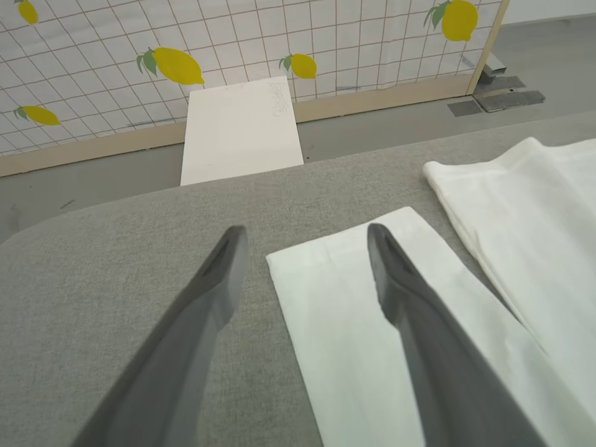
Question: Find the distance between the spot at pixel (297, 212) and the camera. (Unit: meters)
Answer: Approximately 0.215 meters

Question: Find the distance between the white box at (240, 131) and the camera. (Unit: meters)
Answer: Approximately 0.579 meters

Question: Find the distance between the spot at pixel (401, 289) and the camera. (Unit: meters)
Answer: Approximately 0.079 meters

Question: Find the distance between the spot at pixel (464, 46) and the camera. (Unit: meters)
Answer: Approximately 0.654 meters

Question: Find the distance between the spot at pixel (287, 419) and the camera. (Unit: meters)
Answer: Approximately 0.146 meters

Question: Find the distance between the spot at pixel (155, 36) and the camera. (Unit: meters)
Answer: Approximately 0.544 meters

